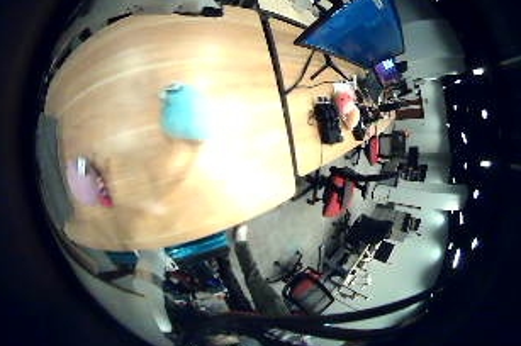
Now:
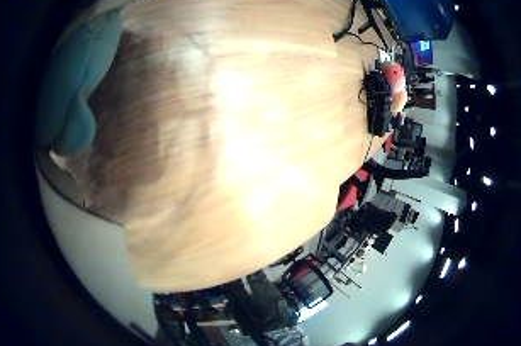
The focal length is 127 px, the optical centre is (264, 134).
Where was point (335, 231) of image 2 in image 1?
[334, 249]
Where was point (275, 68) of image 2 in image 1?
[252, 117]
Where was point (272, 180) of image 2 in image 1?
[253, 156]
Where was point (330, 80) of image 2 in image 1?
[276, 118]
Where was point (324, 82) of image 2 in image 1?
[273, 119]
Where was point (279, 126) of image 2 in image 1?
[254, 136]
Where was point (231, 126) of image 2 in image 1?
[239, 135]
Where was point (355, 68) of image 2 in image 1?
[304, 105]
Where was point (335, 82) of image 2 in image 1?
[279, 118]
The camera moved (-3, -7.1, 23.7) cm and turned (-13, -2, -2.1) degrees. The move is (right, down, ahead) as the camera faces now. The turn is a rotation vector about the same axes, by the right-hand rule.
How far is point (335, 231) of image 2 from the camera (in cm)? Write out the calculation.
Same point in image 1: (334, 249)
Lens distortion: too large to triangulate
Depth by eye ≈ 204.8 cm
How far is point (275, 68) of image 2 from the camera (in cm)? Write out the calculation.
Same point in image 1: (252, 117)
Lens distortion: small
Corrected for the turn = (252, 117) rotated by (13, 2, 2.1) degrees = (257, 86)
Parallax in x = 257 - 275 = -18 px
Pixels from centre = 257 - 264 = -7 px
Depth = (focal length * move right - pixels from centre * move ahead) / parallax = (127 * (-3) - (-7) * 23.7) / (-18) = (-381 - (-165.9)) / (-18) = -215.1 / (-18) = 11.9 cm
